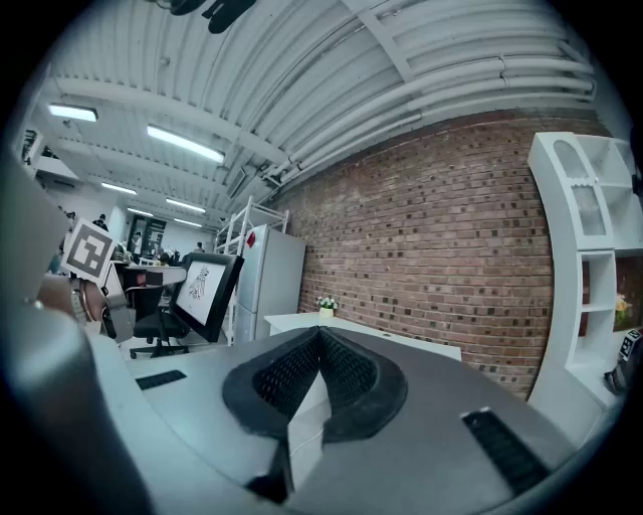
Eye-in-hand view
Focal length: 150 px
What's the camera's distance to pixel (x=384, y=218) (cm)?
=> Estimated at 118.2 cm.
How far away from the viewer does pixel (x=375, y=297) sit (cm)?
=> It's roughly 112.9 cm from the lens.
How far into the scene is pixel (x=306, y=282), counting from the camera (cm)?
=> Roughly 170.4 cm.
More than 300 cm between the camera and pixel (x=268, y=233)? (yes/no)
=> No
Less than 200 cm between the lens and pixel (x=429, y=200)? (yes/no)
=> Yes
